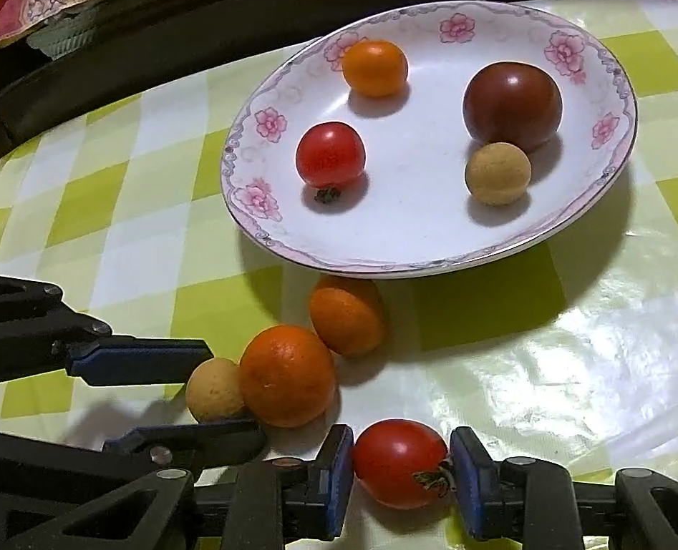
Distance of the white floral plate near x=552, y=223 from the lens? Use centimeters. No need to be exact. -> Approx. 16 cm.
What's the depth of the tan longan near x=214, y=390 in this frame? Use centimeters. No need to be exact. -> Approx. 18 cm.
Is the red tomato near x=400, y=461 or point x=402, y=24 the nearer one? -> The red tomato near x=400, y=461.
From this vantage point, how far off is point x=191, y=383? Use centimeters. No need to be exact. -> Approx. 19 cm.
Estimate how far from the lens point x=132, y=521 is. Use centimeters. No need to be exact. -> Approx. 8 cm.
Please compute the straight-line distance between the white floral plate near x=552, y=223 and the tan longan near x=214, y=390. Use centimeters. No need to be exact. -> Approx. 13 cm.
